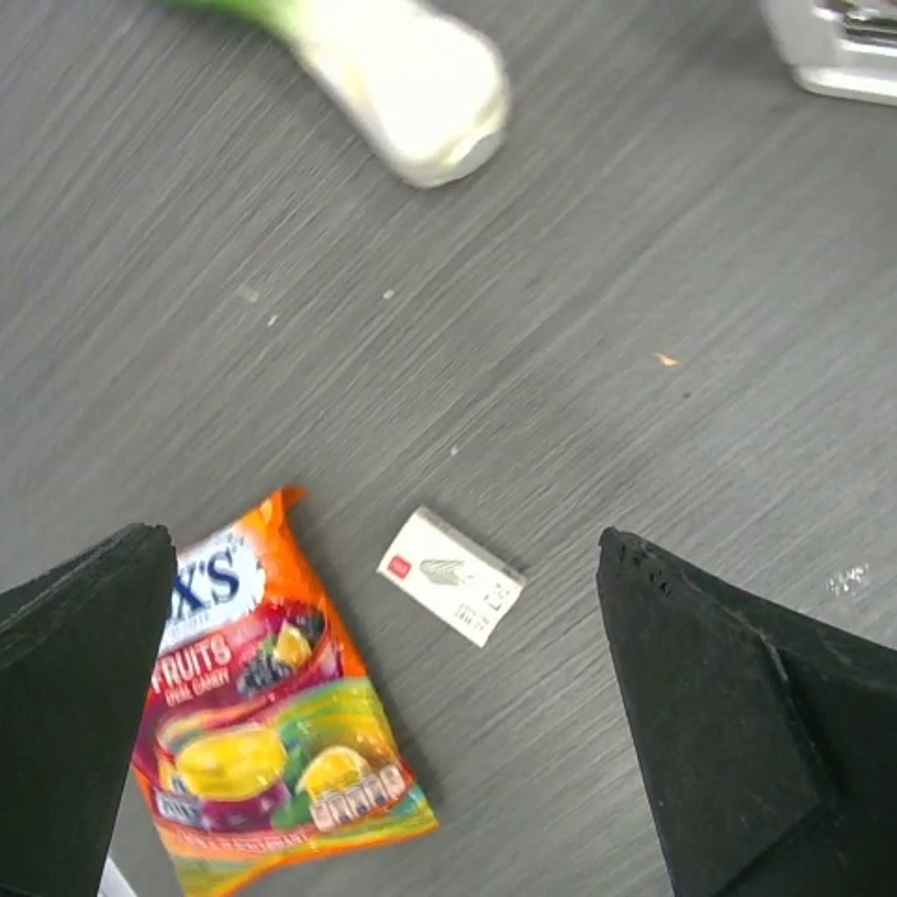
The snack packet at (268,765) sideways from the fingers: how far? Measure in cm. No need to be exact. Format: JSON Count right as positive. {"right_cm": -5}
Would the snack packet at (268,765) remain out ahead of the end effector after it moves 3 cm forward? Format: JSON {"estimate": false}
